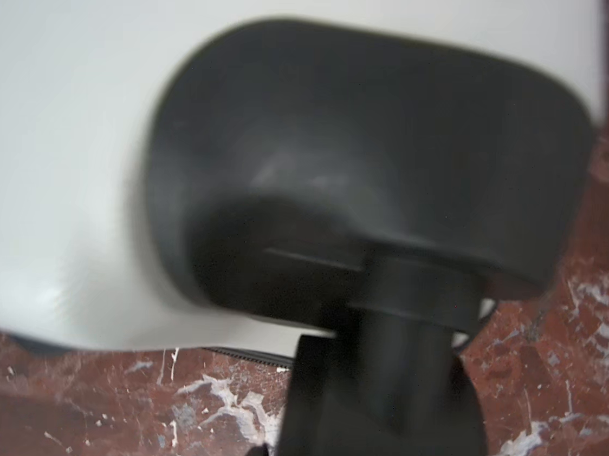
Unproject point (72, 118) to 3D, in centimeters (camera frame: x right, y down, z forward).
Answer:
(-3.3, -1.4, 5.9)

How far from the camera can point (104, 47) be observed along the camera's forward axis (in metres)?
0.06

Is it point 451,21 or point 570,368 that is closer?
point 451,21

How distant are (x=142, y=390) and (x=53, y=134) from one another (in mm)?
270

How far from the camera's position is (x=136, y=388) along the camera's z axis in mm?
284

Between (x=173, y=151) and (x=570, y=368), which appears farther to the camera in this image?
(x=570, y=368)

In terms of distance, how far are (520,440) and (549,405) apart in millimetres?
30

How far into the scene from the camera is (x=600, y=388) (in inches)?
8.65

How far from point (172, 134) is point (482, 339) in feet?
0.82

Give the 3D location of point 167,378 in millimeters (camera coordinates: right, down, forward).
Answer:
(-99, 106, 281)

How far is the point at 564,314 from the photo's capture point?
0.767 feet

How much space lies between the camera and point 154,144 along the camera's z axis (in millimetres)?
59

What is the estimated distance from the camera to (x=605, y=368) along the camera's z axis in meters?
0.22

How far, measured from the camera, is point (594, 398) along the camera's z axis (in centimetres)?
21.9

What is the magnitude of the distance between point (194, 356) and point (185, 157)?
0.827 ft

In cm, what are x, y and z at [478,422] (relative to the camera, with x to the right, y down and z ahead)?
(3.0, 3.1, 5.8)

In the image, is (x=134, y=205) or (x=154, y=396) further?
(x=154, y=396)

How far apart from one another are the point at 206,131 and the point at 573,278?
279mm

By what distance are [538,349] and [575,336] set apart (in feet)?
0.09

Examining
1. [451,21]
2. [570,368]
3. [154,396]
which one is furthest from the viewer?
[154,396]

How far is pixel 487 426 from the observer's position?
22.8cm

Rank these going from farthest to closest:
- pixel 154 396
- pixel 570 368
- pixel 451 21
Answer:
pixel 154 396 > pixel 570 368 > pixel 451 21

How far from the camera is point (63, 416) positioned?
0.952 ft
